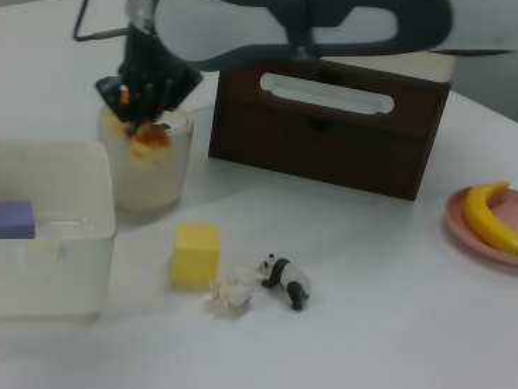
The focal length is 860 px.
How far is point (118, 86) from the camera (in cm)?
95.4
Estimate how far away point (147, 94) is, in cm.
96.7
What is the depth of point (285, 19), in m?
0.685
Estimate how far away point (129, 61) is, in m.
0.930
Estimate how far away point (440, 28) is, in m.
0.641
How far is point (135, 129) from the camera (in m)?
1.020
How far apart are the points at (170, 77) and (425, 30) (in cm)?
36.9
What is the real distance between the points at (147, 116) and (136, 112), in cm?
3.4
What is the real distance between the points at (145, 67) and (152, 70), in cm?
0.8
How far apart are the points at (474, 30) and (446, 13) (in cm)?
2.8
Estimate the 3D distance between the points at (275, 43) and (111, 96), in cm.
28.6
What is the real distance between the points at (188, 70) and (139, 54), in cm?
9.4
